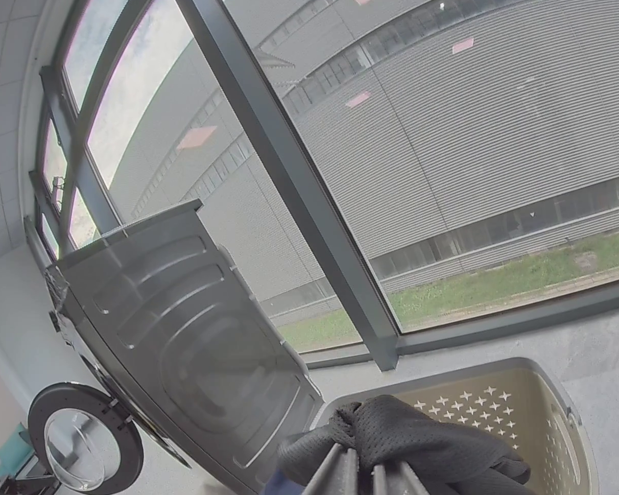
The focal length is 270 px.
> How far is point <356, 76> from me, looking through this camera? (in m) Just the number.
0.768
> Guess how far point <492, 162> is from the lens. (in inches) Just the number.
26.0
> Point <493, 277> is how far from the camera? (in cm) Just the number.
76.3
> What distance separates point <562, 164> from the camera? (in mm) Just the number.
551
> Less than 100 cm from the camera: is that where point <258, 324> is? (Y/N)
Y.
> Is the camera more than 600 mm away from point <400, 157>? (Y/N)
Y.
